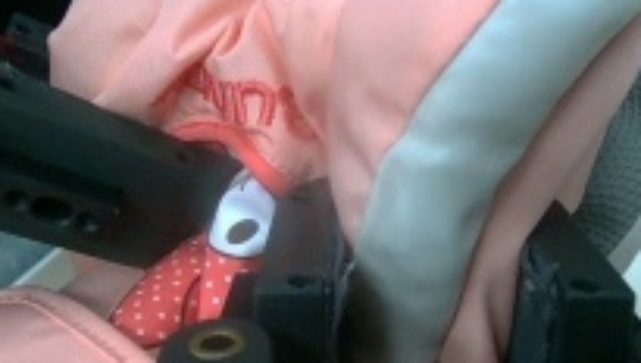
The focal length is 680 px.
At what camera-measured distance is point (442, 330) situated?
8.7 centimetres

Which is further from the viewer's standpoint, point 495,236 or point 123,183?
point 123,183

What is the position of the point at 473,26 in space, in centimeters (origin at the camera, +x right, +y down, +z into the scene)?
(1.6, -1.6, 7.1)

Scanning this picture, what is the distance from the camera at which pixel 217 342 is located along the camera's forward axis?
69 mm

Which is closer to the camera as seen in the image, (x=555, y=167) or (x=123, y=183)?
(x=555, y=167)

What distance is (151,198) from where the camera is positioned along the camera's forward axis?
0.107 m

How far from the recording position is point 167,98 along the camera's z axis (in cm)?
11.5

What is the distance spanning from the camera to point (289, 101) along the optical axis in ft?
0.368

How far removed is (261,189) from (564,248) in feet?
0.167

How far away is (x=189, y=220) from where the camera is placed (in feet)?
0.364

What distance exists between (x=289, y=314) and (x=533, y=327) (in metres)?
0.030

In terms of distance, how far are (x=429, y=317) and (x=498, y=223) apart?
15 millimetres

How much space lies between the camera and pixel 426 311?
3.34 inches

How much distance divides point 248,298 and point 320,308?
13 millimetres

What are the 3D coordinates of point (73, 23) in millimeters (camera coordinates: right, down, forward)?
(-40, -26, 113)

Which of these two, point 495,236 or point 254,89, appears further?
point 254,89

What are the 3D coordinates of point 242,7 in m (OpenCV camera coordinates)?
(-0.012, -0.028, 0.112)

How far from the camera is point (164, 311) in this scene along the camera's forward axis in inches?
4.00

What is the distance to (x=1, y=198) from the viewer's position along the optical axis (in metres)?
0.099

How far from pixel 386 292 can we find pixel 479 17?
0.035 meters

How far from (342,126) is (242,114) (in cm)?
3.3
